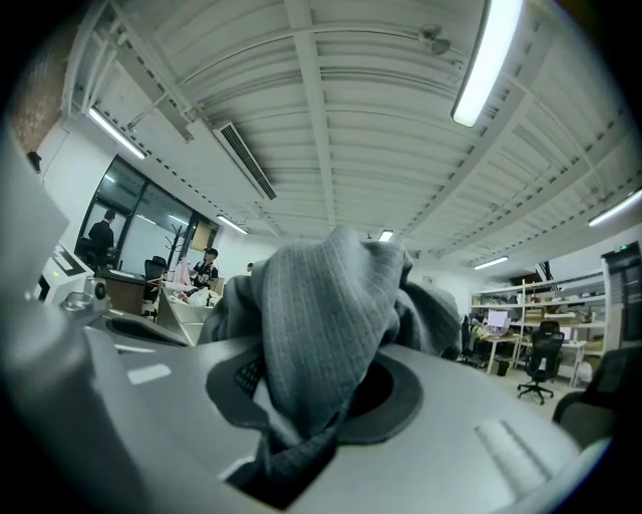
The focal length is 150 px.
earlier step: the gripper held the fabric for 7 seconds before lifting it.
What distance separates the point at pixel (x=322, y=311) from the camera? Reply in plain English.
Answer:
0.072 m from the camera.
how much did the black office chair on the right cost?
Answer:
i can't tell the chair's price from a photo.
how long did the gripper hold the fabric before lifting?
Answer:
it held the fabric for 7 seconds.
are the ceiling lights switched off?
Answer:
no, they're on
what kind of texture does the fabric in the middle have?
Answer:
ribbed, with fine lines
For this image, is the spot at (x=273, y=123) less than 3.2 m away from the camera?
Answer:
Yes
